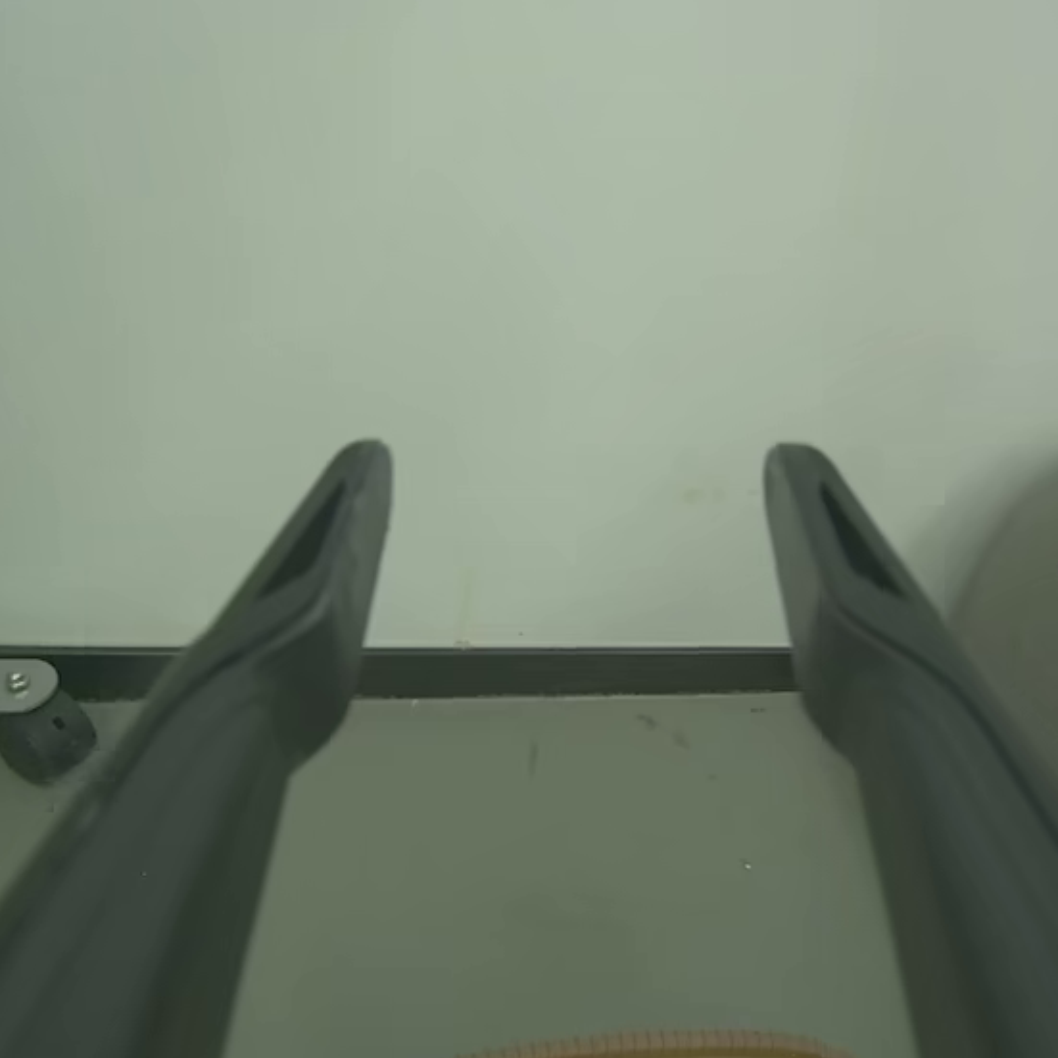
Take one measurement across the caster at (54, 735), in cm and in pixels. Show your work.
Physical span ≈ 6.2 cm
Endpoints: (1, 757), (90, 721)
Span in the image = √((90 − 1)² + (757 − 721)²) = 96 px
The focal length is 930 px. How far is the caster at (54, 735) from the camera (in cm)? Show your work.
Distance = focal length × physical span ÷ span in the image = 930 × 6.2 ÷ 96 = 60.1 cm
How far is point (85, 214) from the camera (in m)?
0.51
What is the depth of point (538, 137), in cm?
53.3
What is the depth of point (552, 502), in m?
0.68
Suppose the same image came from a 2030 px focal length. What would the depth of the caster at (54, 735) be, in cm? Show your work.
Distance = focal length × physical span ÷ span in the image = 2030 × 6.2 ÷ 96 = 131.1 cm
